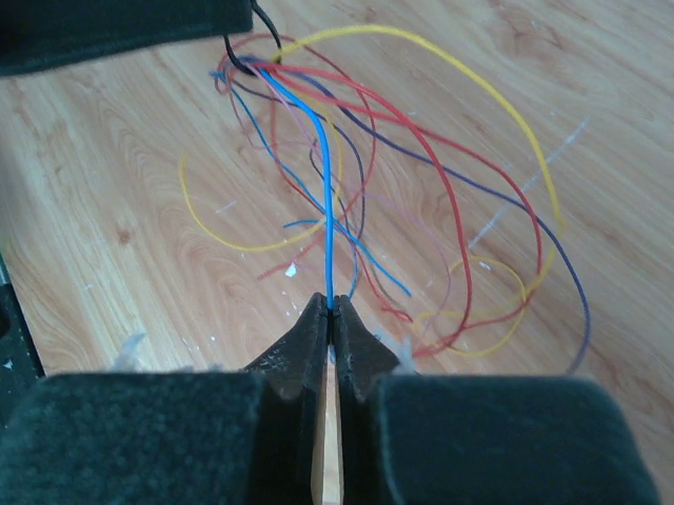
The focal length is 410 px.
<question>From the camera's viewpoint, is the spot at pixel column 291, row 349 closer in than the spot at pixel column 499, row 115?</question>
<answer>yes</answer>
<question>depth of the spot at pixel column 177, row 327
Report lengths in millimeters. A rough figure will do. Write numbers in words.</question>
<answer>three hundred fifty-one millimetres</answer>
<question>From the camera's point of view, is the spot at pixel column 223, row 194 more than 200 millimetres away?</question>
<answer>yes</answer>
